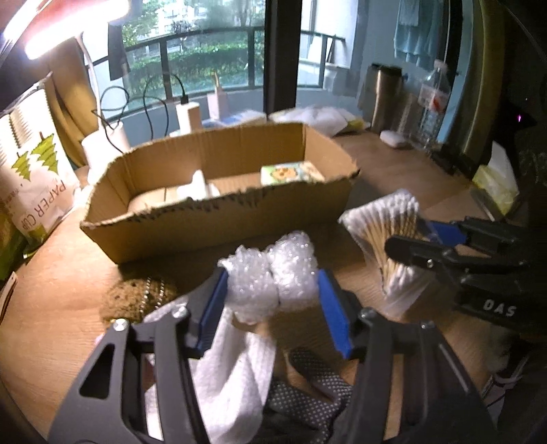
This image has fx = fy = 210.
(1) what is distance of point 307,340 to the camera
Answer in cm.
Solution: 13.9 cm
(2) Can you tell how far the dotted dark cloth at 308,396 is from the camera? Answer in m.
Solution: 0.100 m
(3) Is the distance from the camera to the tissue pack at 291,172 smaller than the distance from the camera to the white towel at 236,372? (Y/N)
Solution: N
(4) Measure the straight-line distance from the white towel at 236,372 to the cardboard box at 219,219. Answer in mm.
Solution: 116 mm
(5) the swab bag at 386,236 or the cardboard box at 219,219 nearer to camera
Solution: the swab bag
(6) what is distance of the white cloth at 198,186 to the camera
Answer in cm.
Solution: 20.8 cm
